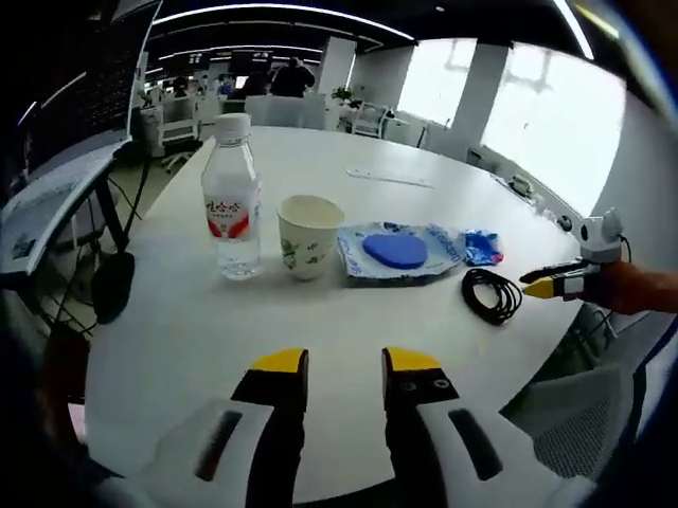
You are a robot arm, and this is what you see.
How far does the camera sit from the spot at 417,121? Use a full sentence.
The range from the camera to the spot at 417,121 is 132.3 in.
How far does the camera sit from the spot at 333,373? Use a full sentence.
The range from the camera to the spot at 333,373 is 7.3 in.
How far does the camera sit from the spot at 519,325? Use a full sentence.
The range from the camera to the spot at 519,325 is 10.7 in.
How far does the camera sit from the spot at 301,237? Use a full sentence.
The range from the camera to the spot at 301,237 is 8.5 in.
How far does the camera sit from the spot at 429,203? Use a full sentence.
The range from the camera to the spot at 429,203 is 21.3 in.
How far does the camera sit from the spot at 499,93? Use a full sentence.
The range from the camera to the spot at 499,93 is 73.0 in.
